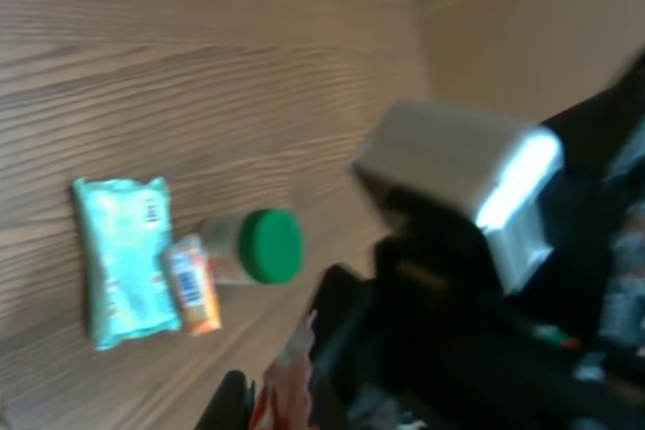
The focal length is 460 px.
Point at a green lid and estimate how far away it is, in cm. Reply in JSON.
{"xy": [270, 241], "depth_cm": 39.0}
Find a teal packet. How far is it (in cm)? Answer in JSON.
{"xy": [122, 205], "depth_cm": 36.1}
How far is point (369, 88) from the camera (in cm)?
73.0
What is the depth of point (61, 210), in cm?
34.1
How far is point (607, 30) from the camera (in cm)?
71.5
